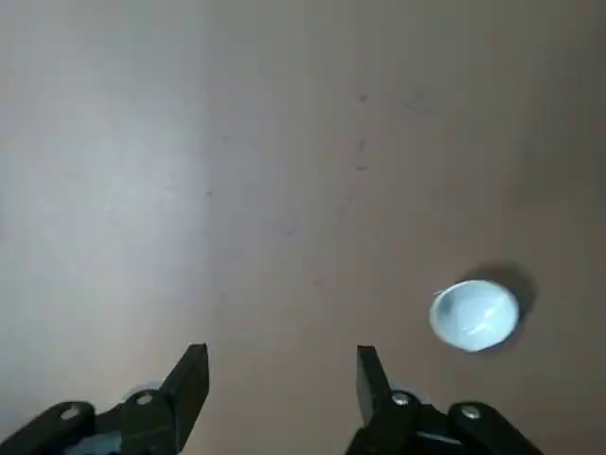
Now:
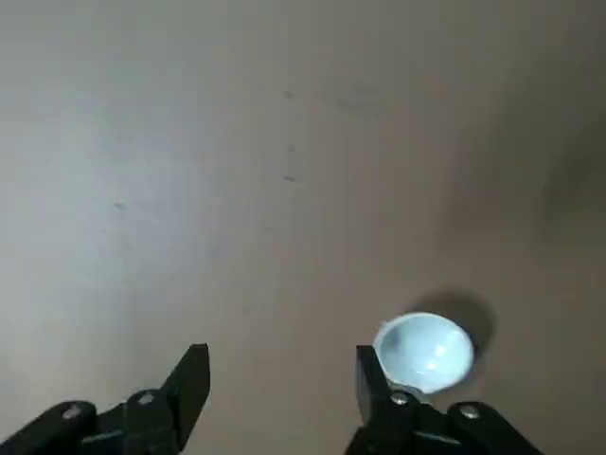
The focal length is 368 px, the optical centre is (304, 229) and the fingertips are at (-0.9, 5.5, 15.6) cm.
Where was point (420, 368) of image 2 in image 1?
[471, 328]
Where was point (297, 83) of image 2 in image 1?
[370, 89]
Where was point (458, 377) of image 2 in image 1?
[504, 336]
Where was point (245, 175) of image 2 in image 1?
[320, 168]
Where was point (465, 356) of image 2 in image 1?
[511, 317]
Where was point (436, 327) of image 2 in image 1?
[486, 292]
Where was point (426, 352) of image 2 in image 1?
[477, 314]
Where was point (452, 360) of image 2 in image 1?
[499, 321]
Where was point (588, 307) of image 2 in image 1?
out of view
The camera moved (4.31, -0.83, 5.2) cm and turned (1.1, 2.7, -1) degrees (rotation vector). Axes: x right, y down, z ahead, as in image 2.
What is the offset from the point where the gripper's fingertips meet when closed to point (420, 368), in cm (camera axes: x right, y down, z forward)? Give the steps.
Match in image 1: (471, 328)
Lens distortion: small
Corrected for the turn = (471, 328) rotated by (-1.1, -2.7, 1) degrees = (450, 336)
Shift in y = 336 − 368 = -32 px
Pixels from centre = 336 − 229 = 107 px
Depth = (focal length × move down − pixels from centre × move ahead) ÷ shift = (368 × (-0.83) − 107 × 5.2) ÷ (-32) = (-305.44 − 556.4) ÷ (-32) = -861.84 ÷ (-32) = 26.9 cm
Right of the camera = (x − centre x) × depth ÷ focal length = (420 − 304) × 26.9 ÷ 368 = 8.5 cm
Down from the camera = (y − centre y) × depth ÷ focal length = (368 − 229) × 26.9 ÷ 368 = 10.2 cm
From the fingertips = (right, down, depth) − fingertips = (8.5, 10.2, 26.9) − (-0.9, 5.5, 15.6) = (9.4, 4.7, 11.3) cm
Would the fingertips close on that exact spot? no
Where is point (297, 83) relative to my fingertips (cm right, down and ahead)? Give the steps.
Match in image 1: (370, 89)
Lens distortion: small
Corrected for the turn = (370, 89) rotated by (-1.1, -2.7, 1) degrees = (354, 99)
Shift in x = 354 − 297 = 57 px
Pixels from centre = 354 − 304 = 50 px
Depth = (focal length × move right − pixels from centre × move ahead) ÷ shift = (368 × 4.31 − 50 × 5.2) ÷ 57 = (1586.08 − 260) ÷ 57 = 1326.08 ÷ 57 = 23.3 cm
Right of the camera = (x − centre x) × depth ÷ focal length = (297 − 304) × 23.3 ÷ 368 = -0.4 cm
Down from the camera = (y − centre y) × depth ÷ focal length = (83 − 229) × 23.3 ÷ 368 = -9.2 cm
From the fingertips = (right, down, depth) − fingertips = (-0.4, -9.2, 23.3) − (-0.9, 5.5, 15.6) = (0.5, -14.7, 7.7) cm
Would the fingertips close on that exact spot? no
